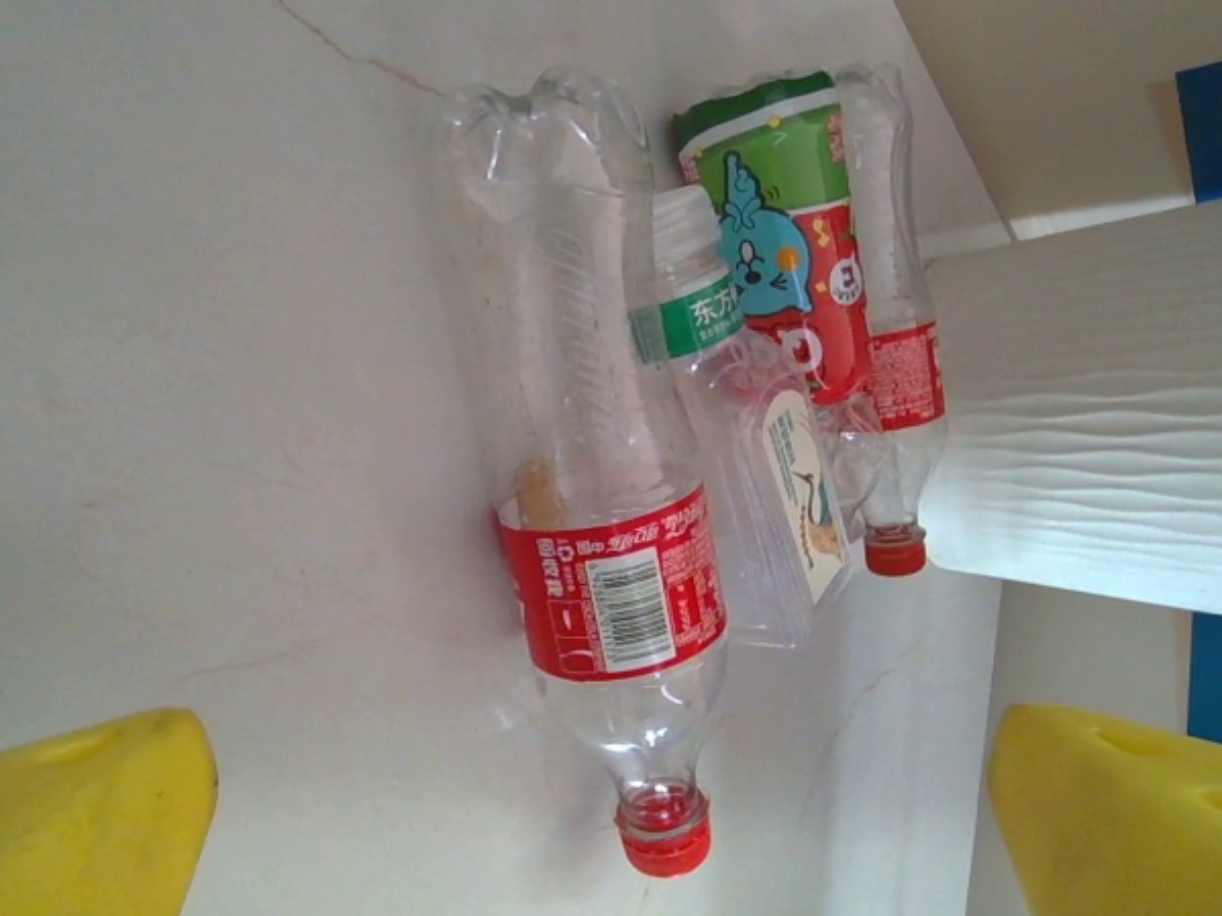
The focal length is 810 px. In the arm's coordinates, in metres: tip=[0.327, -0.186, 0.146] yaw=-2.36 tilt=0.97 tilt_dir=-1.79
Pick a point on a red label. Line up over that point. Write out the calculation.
Red label: at (619, 598)
Where the gripper would land: (149, 620)
Error right in the picture ≈ 0.098 m
Error up in the picture ≈ -0.003 m
Picture right, in the arm's axes = (cos(yaw), sin(yaw)) = (cos(-2.36), sin(-2.36)) = (-0.710, -0.704)
Picture up, in the arm's axes = (-sin(yaw), cos(yaw)) = (0.704, -0.710)
Move = error right × picture right + error up × picture up = 0.098 × (-0.710, -0.704) + (-0.003) × (0.704, -0.710) = (-0.072, -0.067) m
New position = tip + move = (0.327, -0.186) + (-0.072, -0.067) = (0.255, -0.253) m
Distance to move = √((-0.072)² + (-0.067)²) = 0.098 m
Lined up already (within 0.02 m)? 0.098 ≥ 0.02, so no
